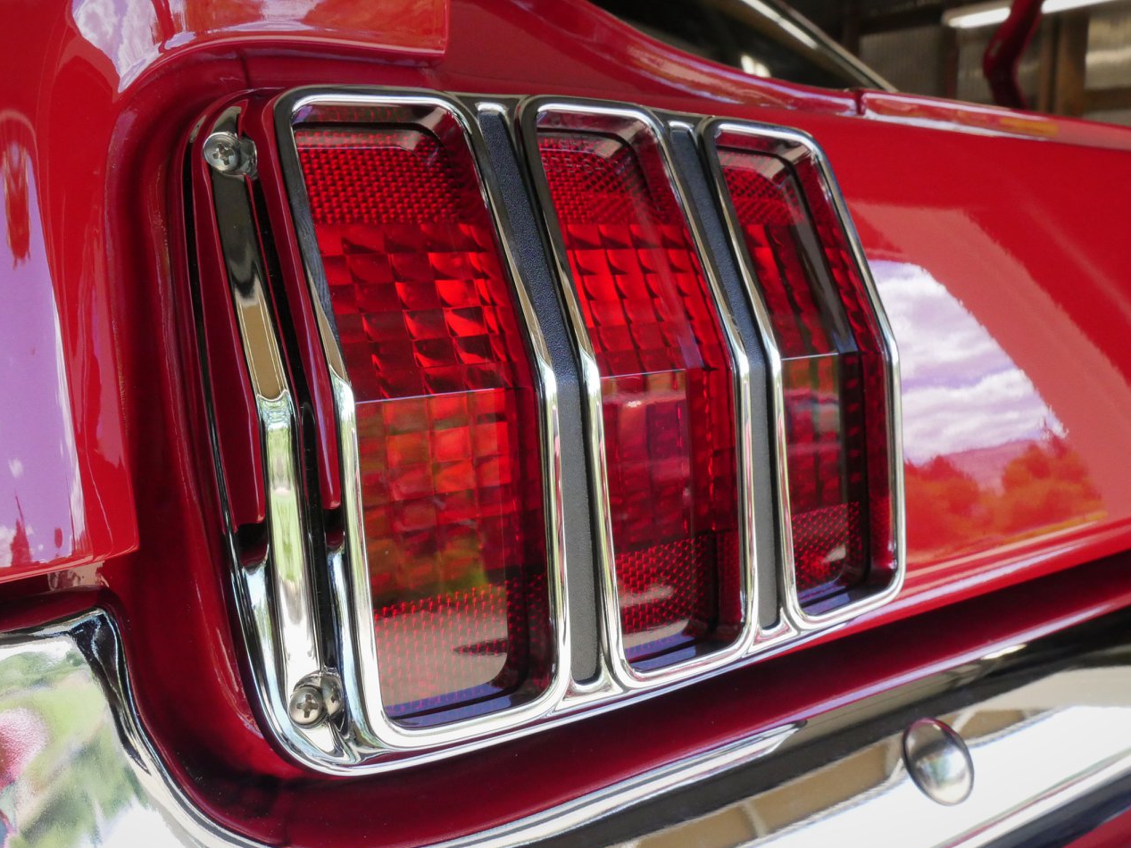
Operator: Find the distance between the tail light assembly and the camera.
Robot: Close to 0.338 meters.
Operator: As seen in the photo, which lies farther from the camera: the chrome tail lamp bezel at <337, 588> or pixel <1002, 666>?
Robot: Pixel <1002, 666> is farther.
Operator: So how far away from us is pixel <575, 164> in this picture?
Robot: Maybe 0.379 meters.
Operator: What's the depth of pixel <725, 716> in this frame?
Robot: It's roughly 0.419 meters from the lens.
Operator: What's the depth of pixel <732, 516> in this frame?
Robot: Looks like 0.376 meters.
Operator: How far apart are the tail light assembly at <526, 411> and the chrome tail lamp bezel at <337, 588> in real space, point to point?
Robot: Just about 0.065 meters.
